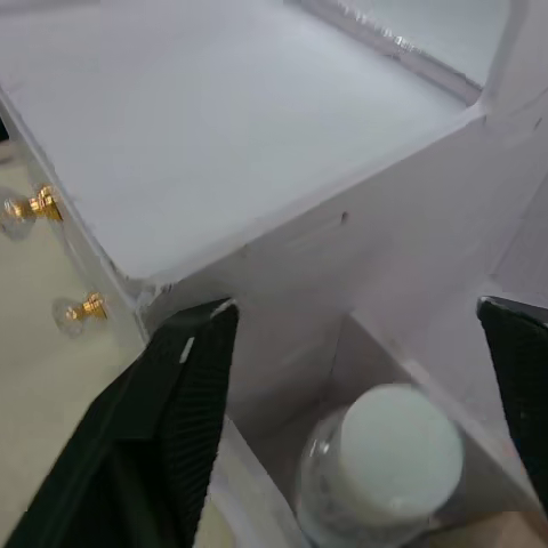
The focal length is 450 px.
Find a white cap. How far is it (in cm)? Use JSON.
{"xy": [402, 453], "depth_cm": 8.9}
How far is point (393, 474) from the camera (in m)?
0.087
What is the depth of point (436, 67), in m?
0.156
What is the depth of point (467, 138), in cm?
12.8
